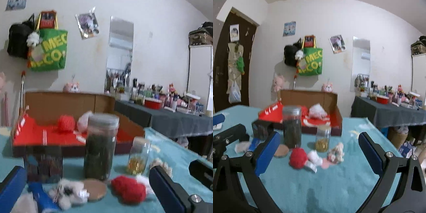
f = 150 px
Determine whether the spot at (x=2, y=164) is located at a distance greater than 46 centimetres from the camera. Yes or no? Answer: no
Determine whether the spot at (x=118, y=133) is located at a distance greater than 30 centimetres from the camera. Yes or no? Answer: yes
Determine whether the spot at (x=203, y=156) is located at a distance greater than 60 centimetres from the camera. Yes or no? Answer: yes
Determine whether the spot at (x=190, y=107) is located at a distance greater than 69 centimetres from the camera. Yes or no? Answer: yes
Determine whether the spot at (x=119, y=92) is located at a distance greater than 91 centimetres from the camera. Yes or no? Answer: yes
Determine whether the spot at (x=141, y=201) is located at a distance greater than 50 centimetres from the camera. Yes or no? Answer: no
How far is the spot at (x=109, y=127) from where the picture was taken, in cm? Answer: approx. 24.9 centimetres
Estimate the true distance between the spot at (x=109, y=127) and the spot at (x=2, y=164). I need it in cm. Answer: approx. 24.7 centimetres
